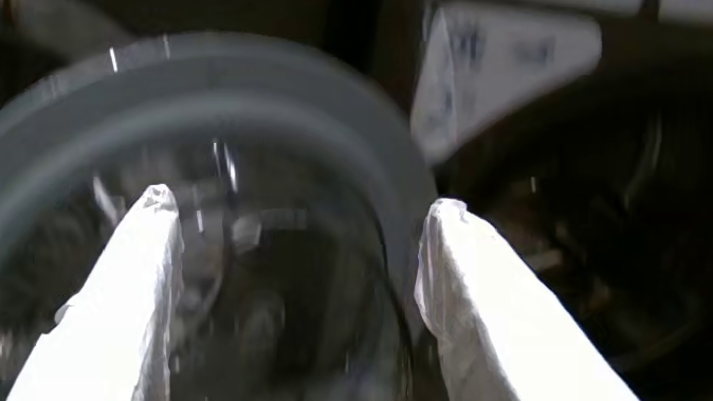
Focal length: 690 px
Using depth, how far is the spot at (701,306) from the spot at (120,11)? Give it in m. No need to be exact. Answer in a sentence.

I'd say 0.69 m.

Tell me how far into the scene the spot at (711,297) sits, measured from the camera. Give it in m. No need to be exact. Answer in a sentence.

Its depth is about 0.81 m.

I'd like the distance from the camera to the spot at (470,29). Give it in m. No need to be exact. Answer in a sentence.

The camera is 0.65 m from the spot at (470,29).

